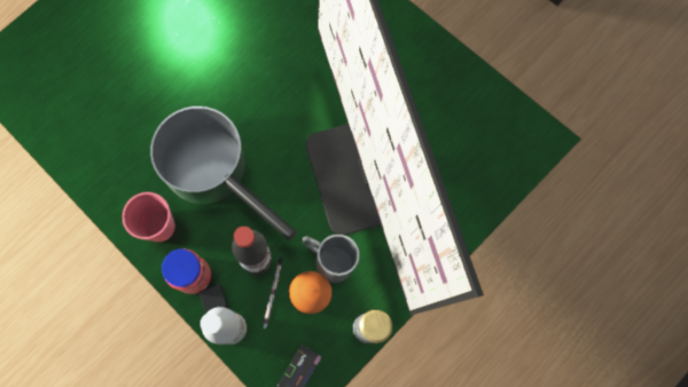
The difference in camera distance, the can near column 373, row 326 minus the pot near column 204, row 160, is -192 mm.
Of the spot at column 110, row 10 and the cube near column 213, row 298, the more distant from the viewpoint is the spot at column 110, row 10.
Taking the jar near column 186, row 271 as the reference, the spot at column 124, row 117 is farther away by 186 mm.
